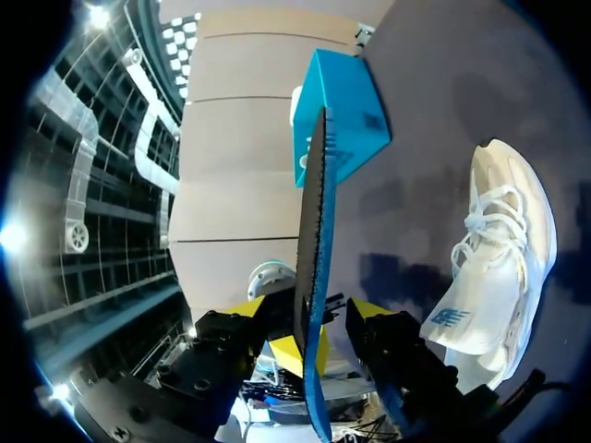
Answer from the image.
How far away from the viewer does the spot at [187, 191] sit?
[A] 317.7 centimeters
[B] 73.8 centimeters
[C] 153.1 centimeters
[C] 153.1 centimeters
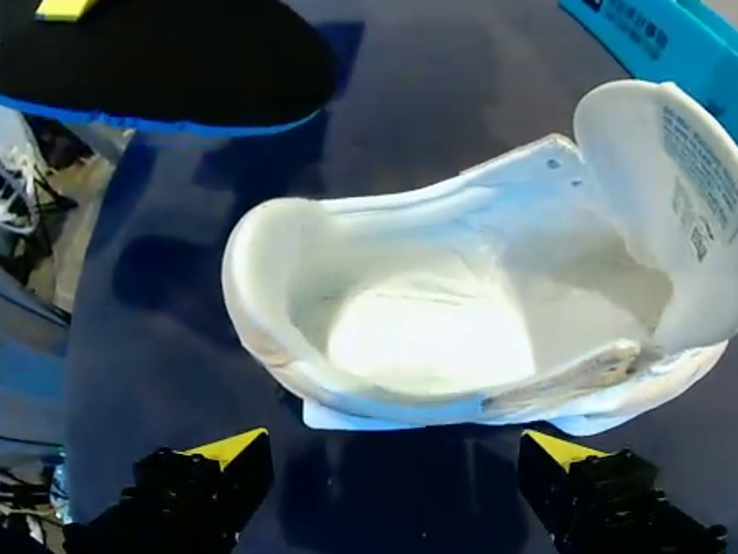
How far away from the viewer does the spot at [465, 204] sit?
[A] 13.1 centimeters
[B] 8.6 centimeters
[A] 13.1 centimeters
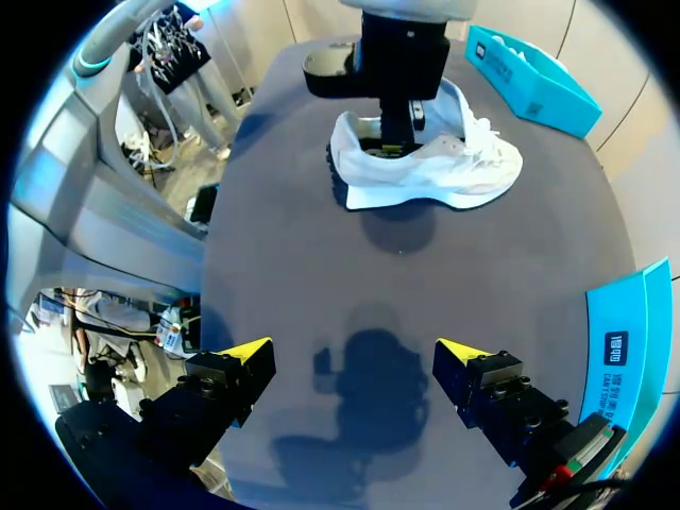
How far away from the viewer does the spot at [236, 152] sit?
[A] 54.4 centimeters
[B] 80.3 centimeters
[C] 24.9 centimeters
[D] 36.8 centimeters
[D] 36.8 centimeters
